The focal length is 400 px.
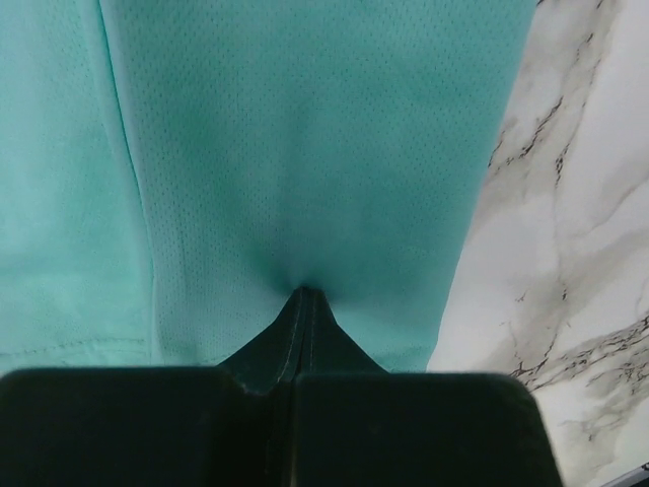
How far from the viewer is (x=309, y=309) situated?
0.389ft

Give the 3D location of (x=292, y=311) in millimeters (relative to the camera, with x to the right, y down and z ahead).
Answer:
(-10, 19, 117)

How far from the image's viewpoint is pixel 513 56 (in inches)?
3.71

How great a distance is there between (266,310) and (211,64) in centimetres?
8.5

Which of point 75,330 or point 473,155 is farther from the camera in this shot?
point 75,330

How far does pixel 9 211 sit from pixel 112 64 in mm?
67

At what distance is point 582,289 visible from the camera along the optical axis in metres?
0.138

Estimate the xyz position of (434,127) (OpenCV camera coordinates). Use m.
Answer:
(0.028, -0.032, 0.105)

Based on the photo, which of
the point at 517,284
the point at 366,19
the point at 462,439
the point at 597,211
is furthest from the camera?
the point at 517,284

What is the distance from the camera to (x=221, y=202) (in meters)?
0.120

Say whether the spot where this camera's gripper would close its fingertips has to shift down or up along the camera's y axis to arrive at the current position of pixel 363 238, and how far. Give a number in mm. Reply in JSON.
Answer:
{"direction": "up", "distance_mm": 22}

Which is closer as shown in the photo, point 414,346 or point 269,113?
point 269,113

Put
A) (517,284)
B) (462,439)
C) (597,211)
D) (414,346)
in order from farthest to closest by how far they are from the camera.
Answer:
1. (414,346)
2. (517,284)
3. (597,211)
4. (462,439)

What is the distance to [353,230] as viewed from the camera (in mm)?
126

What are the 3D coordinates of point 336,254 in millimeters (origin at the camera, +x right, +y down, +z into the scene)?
(3, 2, 131)

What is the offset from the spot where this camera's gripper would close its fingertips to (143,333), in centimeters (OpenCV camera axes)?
(-7.0, 1.6, 1.4)

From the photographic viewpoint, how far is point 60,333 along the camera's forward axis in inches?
6.57

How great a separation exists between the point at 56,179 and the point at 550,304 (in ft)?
0.564

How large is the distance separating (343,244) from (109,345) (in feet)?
0.381

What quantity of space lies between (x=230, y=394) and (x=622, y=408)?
0.208 meters

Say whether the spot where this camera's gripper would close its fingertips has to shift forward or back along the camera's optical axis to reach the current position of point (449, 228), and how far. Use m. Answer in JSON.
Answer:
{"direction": "back", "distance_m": 0.025}

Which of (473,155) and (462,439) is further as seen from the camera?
(473,155)

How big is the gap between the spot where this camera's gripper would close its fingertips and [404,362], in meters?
0.050

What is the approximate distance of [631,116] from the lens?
0.102 metres

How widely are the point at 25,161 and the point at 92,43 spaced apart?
0.047m

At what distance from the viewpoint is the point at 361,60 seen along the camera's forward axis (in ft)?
0.316

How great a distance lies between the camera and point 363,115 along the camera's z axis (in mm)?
105
